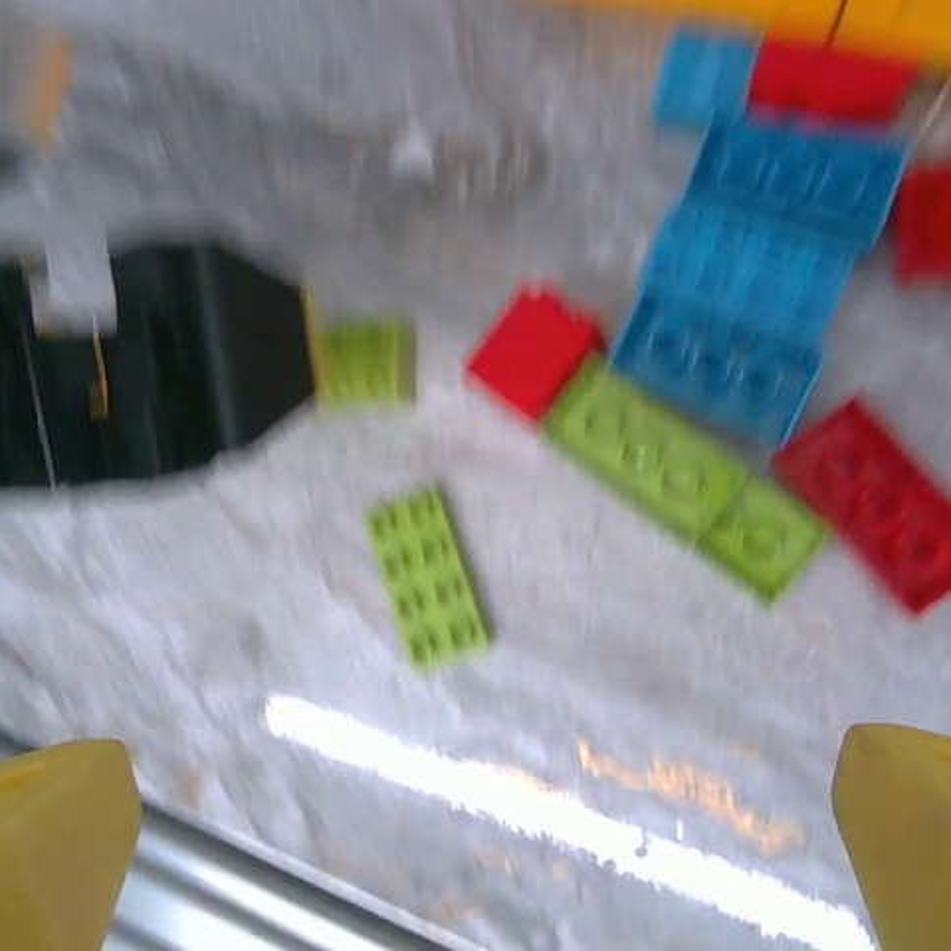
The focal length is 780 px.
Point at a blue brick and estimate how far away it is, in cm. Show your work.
Pixel: (827, 179)
Endpoints: (705, 140), (892, 199)
Size in the image = sqrt((892 - 705)^2 + (199 - 140)^2) = 196 px
Actual size: about 6.3 cm
Depth = focal length * actual size / size in the image = 780 * 6.3 / 196 = 25.1 cm
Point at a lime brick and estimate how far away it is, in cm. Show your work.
Pixel: (415, 535)
Endpoints: (400, 499), (454, 661)
Size in the image = sqrt((454 - 400)^2 + (661 - 499)^2) = 171 px
Actual size: about 6.4 cm
Depth = focal length * actual size / size in the image = 780 * 6.4 / 171 = 29.2 cm
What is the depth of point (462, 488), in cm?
30.0
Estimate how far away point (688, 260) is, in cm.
26.2
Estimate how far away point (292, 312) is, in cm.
21.8
